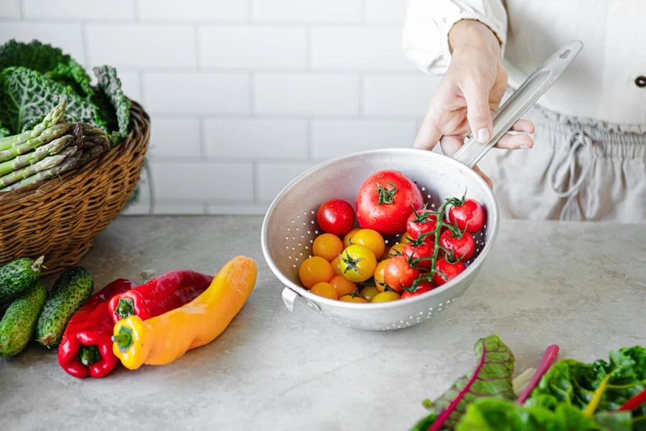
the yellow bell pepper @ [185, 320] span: 15.9 cm
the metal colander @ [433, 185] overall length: 41.5 cm
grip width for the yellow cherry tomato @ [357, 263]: 3.8 cm
